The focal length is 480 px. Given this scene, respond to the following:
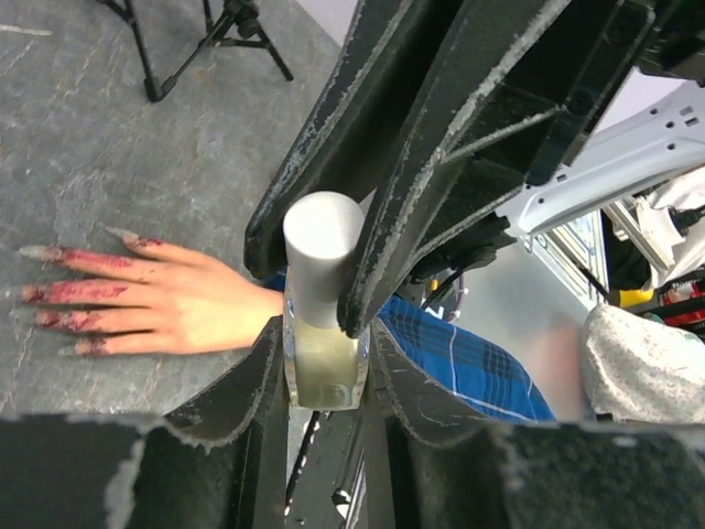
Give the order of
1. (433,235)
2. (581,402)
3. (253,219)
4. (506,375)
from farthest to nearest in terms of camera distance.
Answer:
(581,402), (506,375), (433,235), (253,219)

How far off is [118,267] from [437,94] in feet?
1.02

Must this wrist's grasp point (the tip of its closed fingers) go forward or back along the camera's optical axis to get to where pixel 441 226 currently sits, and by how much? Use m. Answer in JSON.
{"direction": "back", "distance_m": 0.032}

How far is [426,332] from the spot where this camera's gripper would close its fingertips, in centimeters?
37.4

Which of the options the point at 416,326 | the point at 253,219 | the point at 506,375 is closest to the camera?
the point at 253,219

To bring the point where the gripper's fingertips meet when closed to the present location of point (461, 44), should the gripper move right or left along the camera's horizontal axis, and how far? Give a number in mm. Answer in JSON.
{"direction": "right", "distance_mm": 26}

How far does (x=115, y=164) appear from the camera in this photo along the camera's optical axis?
1.271ft

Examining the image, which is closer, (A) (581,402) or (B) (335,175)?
(B) (335,175)

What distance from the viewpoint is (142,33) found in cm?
41.5

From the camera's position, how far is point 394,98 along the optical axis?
0.09 metres

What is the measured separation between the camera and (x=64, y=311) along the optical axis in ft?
1.04

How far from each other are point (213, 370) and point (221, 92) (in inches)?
11.61

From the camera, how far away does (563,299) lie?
88.5 centimetres

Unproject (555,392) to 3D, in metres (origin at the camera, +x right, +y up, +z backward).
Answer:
(0.310, -0.196, -0.736)

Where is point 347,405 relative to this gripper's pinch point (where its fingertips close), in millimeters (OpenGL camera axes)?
(6, -18, 25)

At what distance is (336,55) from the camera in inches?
26.63

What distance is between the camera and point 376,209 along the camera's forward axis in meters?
0.08

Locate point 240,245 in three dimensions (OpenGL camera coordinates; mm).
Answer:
(-105, 18, -444)

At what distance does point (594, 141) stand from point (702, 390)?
19.21 inches

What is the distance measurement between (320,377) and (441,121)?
0.220 feet

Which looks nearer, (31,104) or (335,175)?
(335,175)

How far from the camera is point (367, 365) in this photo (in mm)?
118

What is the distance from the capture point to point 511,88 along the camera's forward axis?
117mm

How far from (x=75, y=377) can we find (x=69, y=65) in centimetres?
26.3

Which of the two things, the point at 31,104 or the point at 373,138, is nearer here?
the point at 373,138

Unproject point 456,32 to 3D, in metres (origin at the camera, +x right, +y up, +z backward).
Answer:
(0.018, 0.040, -0.084)

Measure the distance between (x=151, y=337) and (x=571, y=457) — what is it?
1.126 feet
